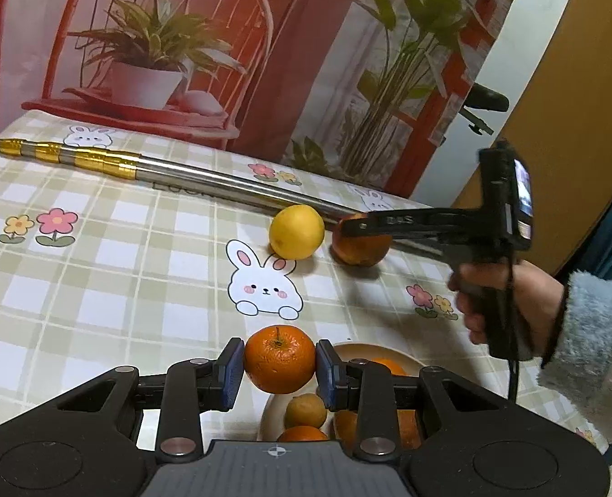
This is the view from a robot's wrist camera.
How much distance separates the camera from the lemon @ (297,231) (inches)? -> The lemon @ (297,231) sits about 12.8 in away.
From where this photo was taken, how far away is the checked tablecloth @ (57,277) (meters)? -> Looks like 0.215 m.
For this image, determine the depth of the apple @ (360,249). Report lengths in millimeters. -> About 367 mm.
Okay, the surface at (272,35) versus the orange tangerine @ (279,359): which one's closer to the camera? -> the orange tangerine @ (279,359)
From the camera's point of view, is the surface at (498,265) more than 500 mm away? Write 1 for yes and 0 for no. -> 0
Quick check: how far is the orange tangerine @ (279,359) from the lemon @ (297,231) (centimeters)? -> 20.1 cm
